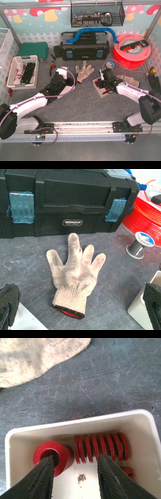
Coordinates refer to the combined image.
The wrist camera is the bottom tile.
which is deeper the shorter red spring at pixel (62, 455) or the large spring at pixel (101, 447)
The large spring

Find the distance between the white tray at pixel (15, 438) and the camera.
~10.6 cm

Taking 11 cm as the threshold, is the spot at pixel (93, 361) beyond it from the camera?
Yes

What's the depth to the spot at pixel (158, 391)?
~16.9 cm

